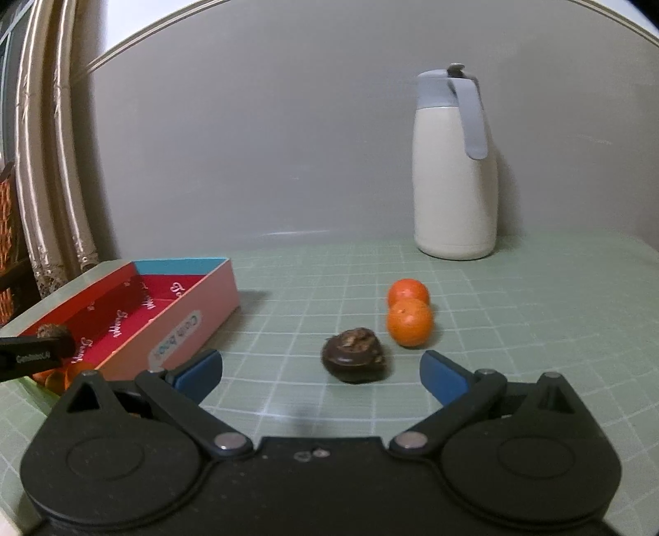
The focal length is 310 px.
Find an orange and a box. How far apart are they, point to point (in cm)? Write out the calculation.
Orange: at (410, 317), depth: about 23.8 cm
Box: at (175, 309), depth: about 24.1 cm
Offset across the image: about 19.6 cm
Depth offset = 24.1 - 23.8 = 0.3 cm
Straight-line distance = sqrt(offset across the image^2 + depth offset^2) = sqrt(19.6^2 + 0.3^2) = 19.6 cm
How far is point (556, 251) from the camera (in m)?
0.400
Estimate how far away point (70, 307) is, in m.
0.273
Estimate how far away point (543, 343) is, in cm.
22.0
